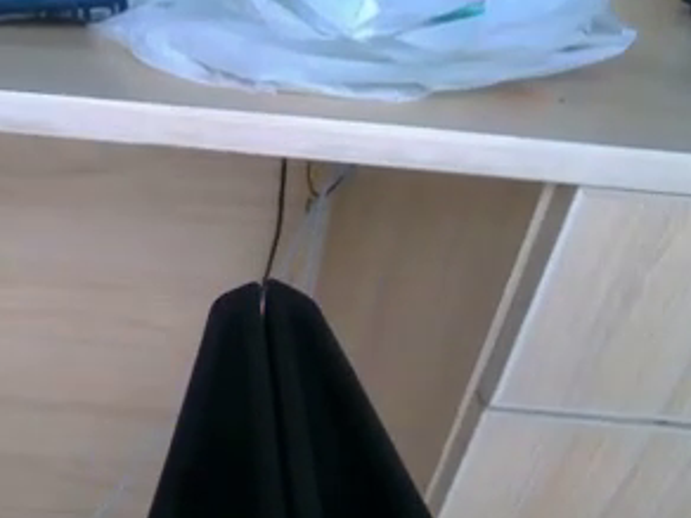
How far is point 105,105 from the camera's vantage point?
31.2 centimetres

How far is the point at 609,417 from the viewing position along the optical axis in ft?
1.453

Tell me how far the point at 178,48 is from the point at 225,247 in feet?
1.707

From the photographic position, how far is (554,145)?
0.349 meters

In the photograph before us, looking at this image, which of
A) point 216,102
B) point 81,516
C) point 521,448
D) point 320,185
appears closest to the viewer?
point 216,102

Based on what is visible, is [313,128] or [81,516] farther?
[81,516]

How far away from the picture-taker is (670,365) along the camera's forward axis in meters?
0.425

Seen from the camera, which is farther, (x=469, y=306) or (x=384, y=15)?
(x=469, y=306)

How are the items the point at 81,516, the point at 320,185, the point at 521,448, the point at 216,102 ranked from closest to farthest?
the point at 216,102 < the point at 521,448 < the point at 320,185 < the point at 81,516

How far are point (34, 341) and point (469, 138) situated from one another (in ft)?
2.354

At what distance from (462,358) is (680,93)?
6.78 inches

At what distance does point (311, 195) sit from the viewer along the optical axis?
2.682 feet

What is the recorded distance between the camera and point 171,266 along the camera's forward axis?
859mm

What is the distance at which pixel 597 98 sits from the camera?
39.7 centimetres

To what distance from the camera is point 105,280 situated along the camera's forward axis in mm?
860

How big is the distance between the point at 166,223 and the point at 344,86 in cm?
52.1

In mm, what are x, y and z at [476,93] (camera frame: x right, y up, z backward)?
(56, 73, -376)

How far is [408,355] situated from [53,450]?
2.174 ft

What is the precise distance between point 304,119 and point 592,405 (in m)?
0.229

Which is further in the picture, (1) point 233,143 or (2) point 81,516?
(2) point 81,516

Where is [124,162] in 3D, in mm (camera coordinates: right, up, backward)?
(-229, 100, -790)

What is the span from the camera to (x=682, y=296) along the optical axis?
15.71 inches

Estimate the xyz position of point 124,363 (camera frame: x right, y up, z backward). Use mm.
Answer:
(-277, -131, -937)
